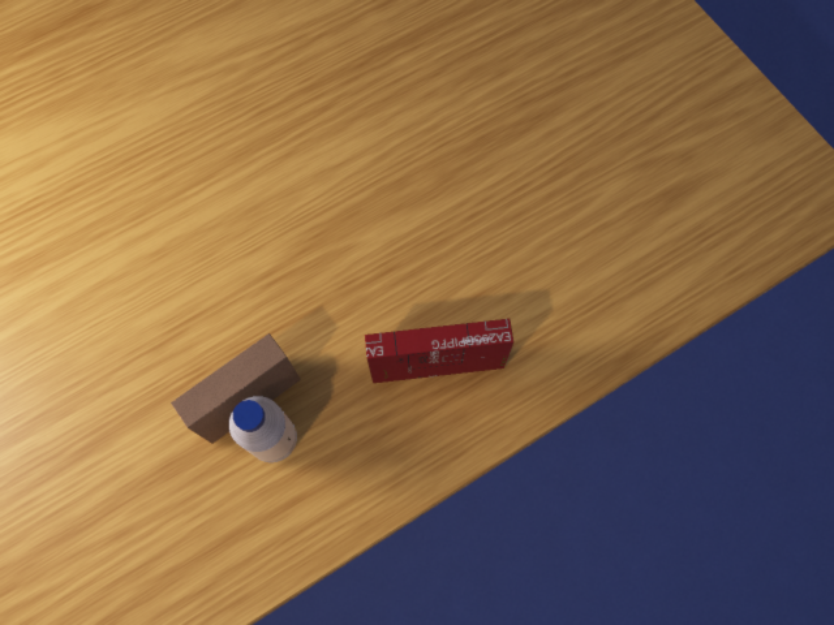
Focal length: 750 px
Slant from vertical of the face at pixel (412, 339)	90°
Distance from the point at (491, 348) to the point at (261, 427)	10 in
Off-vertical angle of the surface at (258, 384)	1°
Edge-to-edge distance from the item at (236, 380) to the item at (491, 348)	3 in
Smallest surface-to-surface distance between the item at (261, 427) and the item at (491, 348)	4 in
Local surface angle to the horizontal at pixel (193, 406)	0°
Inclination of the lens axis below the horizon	71°
